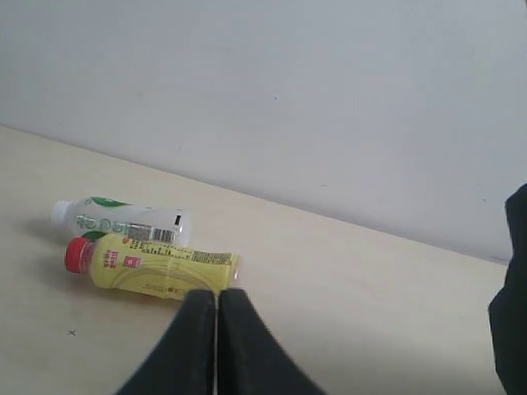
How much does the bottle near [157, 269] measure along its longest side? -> 0.191 m.
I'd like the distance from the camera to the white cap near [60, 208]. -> 0.645 m.
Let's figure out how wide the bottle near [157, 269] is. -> 0.057 m.
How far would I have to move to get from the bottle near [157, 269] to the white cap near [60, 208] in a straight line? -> 0.183 m.
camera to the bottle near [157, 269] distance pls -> 0.539 m.
